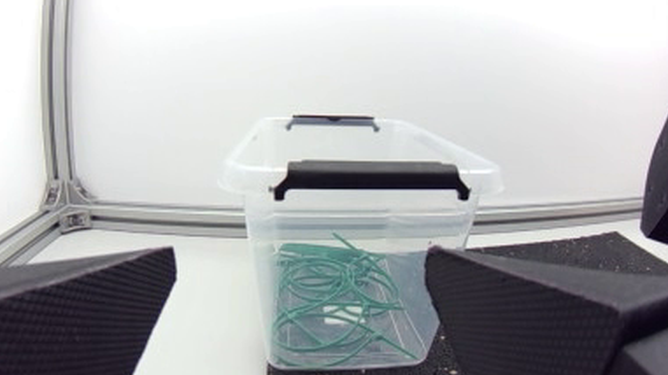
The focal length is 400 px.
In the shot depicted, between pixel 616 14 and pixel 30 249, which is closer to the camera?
pixel 30 249

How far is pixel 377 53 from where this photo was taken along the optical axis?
59.2 cm

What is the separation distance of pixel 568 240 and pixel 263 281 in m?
0.530

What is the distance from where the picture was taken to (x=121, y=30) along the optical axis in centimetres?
53.1

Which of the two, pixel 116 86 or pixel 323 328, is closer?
pixel 323 328

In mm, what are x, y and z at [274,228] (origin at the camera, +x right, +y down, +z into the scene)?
(-38, 27, 251)

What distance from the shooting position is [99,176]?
59.1 cm

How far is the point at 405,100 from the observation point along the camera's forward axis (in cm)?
61.8

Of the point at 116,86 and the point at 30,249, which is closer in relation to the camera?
the point at 30,249

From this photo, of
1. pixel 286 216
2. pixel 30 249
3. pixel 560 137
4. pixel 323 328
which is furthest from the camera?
pixel 560 137

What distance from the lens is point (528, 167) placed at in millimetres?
679

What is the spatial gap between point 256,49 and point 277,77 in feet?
0.178

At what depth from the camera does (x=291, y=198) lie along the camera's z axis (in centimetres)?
24.1

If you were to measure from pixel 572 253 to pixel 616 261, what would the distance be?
3.01 inches

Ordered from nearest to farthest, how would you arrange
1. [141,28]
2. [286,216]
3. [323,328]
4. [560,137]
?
1. [286,216]
2. [323,328]
3. [141,28]
4. [560,137]

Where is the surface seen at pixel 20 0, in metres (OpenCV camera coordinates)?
(-0.455, -0.264, 0.397)

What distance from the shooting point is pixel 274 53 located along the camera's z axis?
0.573 meters

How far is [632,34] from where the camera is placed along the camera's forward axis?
2.082 ft

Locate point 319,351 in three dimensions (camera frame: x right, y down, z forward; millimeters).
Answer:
(-9, 132, 300)

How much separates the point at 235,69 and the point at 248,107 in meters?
0.063

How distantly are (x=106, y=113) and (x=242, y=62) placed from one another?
0.802 feet

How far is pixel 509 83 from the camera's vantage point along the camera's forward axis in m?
0.632

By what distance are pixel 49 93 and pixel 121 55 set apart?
138 millimetres
